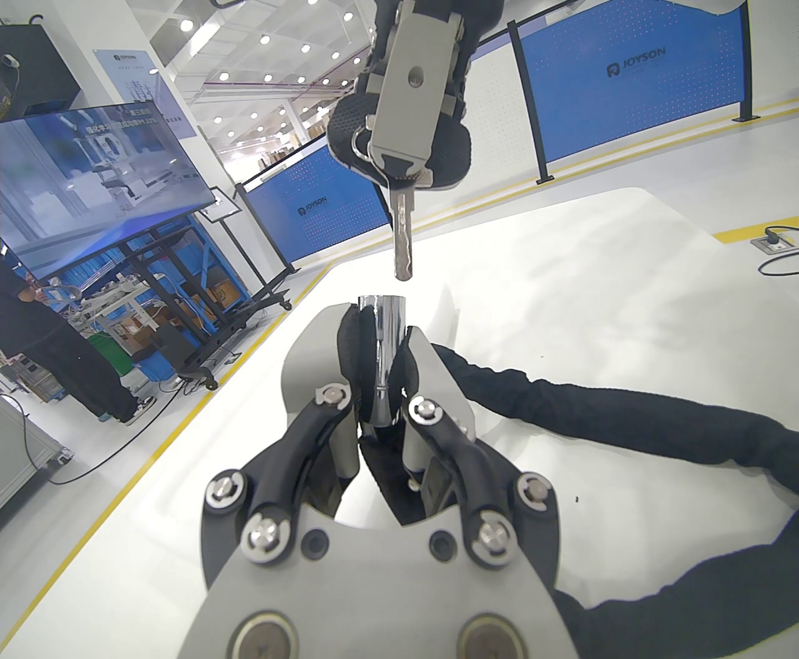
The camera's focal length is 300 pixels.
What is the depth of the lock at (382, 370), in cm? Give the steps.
Real span ≈ 4.9 cm
Endpoints: (382, 295), (382, 427)
Apparent span = 427 − 295 = 132 px
Depth = focal length × real span ÷ apparent span = 300 × 4.9 ÷ 132 = 11.1 cm
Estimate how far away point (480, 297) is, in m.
0.367
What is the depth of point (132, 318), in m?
2.405
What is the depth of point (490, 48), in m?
2.086
